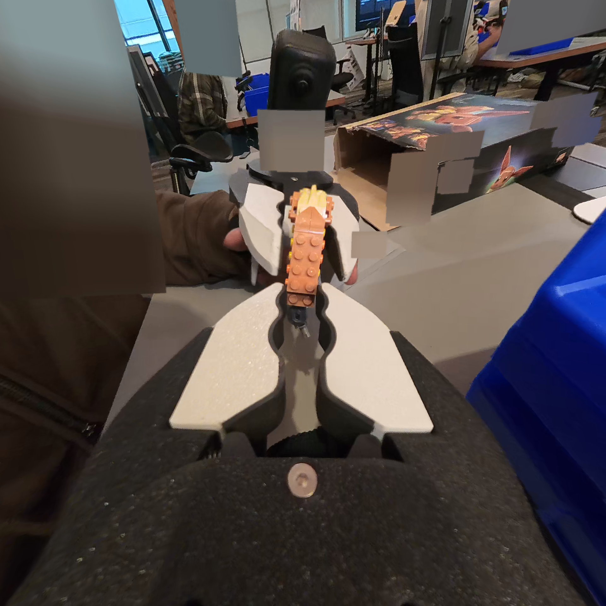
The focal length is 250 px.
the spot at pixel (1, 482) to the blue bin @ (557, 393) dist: 30 centimeters
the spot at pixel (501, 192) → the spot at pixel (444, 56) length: 177 centimeters
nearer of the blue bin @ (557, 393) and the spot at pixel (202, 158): The blue bin @ (557, 393)
